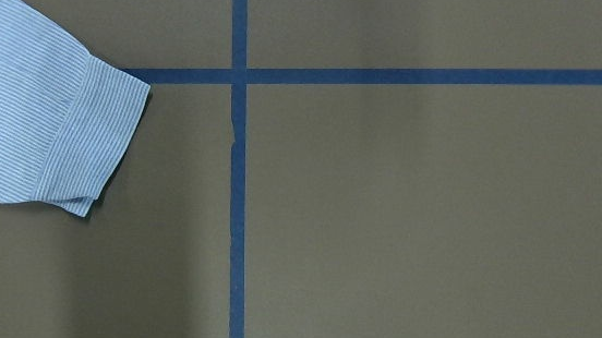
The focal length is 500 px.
- Can you estimate how long the cuff is?
- 98 millimeters
- How far should the jaws open to grab the cuff?
- 43 millimeters
- Camera distance of the cuff?
- 336 millimeters
